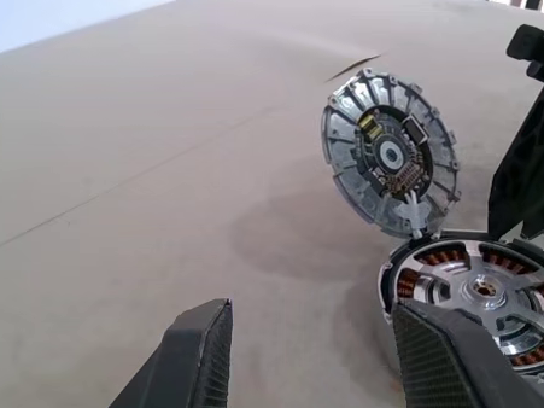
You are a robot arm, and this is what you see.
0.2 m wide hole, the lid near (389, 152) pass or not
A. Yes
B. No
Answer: A
